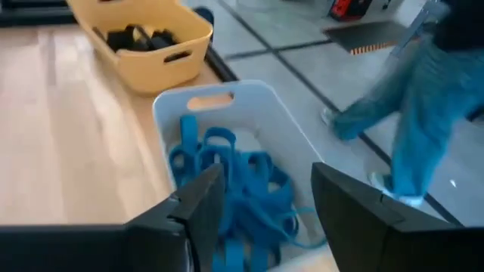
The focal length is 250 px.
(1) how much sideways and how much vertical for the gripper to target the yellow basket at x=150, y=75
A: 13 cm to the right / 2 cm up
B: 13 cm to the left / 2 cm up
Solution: B: 13 cm to the left / 2 cm up
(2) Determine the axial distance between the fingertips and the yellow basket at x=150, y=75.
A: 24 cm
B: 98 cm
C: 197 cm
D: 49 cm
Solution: A: 24 cm
